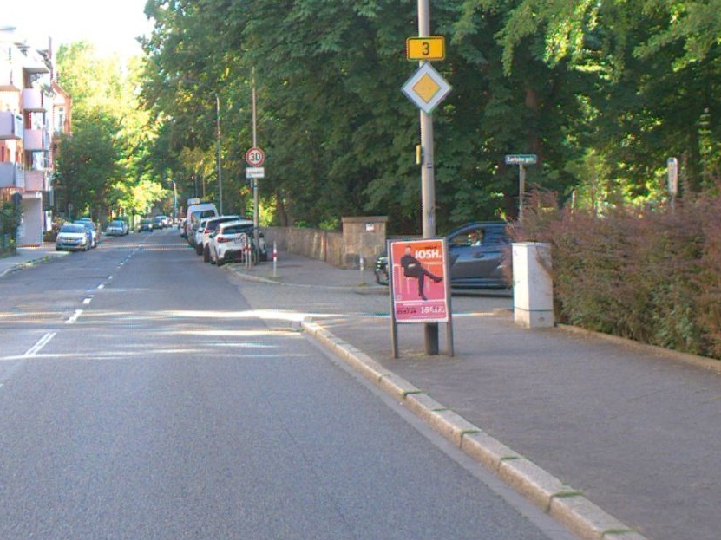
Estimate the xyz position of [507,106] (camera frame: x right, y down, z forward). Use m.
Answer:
(4.07, -4.39, 40.01)

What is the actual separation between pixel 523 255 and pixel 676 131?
3690 centimetres

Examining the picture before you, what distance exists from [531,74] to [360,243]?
25.0ft

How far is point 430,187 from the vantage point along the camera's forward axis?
41.5 m

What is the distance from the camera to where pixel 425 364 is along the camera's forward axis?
1480 cm

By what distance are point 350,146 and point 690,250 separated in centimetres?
3541

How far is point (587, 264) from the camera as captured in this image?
1757 centimetres

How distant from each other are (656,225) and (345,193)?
34711 millimetres

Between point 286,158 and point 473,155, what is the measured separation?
60.4 ft

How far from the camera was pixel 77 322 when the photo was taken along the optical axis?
866 inches

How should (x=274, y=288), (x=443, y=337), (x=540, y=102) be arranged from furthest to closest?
(x=540, y=102) → (x=274, y=288) → (x=443, y=337)

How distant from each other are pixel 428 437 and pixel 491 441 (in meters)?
0.75

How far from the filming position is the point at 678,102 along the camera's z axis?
52951 millimetres

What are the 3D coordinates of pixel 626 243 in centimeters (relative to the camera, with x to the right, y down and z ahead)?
(289, -29, 1582)

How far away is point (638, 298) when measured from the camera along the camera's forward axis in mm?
15607

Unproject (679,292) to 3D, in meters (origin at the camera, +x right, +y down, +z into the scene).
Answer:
(3.04, 0.19, 13.94)

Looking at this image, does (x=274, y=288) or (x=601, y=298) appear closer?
(x=601, y=298)

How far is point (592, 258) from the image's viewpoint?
1657 cm

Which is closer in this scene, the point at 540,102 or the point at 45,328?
the point at 45,328

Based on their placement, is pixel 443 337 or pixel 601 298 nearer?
pixel 601 298

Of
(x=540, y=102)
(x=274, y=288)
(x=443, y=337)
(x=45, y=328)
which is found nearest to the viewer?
(x=443, y=337)

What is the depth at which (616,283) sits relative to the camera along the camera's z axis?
15808mm

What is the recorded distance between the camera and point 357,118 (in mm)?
43737
